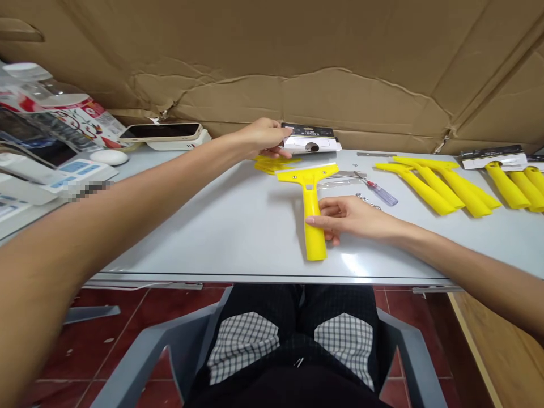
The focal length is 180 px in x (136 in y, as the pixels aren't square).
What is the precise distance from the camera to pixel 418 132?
1.131 feet

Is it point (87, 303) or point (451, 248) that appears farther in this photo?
point (87, 303)

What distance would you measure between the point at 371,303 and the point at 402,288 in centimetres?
66.4

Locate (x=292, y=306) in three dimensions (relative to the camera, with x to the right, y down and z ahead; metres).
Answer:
(0.062, 0.375, 0.509)

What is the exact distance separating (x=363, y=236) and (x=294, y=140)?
10.78 inches

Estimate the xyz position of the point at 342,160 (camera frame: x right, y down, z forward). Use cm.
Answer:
(16.3, -13.5, 39.2)

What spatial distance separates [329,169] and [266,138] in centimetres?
11.5

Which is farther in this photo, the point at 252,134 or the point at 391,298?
the point at 391,298

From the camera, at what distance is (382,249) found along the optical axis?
9.62 inches

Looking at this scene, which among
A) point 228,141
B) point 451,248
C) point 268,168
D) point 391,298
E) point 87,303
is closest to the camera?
point 451,248

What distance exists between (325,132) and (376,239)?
1.008 ft

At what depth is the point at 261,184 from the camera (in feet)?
1.221

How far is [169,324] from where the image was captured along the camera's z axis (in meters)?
0.473

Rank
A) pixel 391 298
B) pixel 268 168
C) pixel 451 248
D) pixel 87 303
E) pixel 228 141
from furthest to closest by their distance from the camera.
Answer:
pixel 87 303 > pixel 391 298 > pixel 268 168 > pixel 228 141 > pixel 451 248

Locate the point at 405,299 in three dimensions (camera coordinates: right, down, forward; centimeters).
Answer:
(70.2, 67.8, 82.1)

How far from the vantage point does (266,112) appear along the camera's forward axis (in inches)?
16.37

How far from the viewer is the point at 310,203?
0.874 ft

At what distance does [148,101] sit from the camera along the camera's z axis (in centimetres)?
46.2

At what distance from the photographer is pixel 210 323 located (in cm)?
57.2

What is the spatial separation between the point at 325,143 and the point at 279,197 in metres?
0.175

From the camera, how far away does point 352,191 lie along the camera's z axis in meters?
0.324

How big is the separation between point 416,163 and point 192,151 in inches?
16.28
